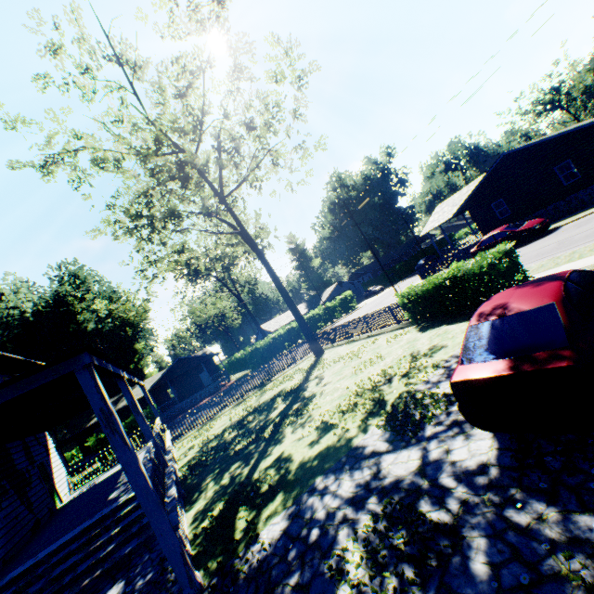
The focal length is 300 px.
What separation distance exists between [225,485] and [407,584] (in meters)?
6.50

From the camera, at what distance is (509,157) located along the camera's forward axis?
24.6m

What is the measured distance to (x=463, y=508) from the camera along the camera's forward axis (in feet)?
12.3

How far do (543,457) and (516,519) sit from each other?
0.94 m

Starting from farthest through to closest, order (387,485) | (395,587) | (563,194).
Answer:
1. (563,194)
2. (387,485)
3. (395,587)

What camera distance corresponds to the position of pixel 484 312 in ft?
17.0

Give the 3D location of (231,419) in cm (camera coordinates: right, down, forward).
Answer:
(-370, 690, 1680)

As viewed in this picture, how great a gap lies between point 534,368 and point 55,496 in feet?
63.2

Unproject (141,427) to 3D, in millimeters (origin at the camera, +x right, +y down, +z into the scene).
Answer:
(-4870, 4085, 9305)

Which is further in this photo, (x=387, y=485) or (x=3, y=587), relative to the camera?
(x=3, y=587)

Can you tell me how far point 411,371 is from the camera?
8930mm

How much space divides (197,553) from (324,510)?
2933 mm

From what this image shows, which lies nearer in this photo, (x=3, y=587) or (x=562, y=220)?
(x=3, y=587)

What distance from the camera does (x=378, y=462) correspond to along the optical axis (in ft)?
18.4

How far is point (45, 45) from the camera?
1440 centimetres

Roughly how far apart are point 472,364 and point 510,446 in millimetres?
1221

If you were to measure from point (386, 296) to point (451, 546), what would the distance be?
37.1 meters

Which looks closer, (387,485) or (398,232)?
(387,485)

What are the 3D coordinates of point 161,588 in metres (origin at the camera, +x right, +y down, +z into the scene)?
(-2.52, 5.41, 5.50)

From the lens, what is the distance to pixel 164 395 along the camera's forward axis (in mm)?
44469

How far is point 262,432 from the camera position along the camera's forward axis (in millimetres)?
11406

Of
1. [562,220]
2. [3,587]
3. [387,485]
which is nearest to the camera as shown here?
[387,485]

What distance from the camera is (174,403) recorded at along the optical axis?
40.4 metres
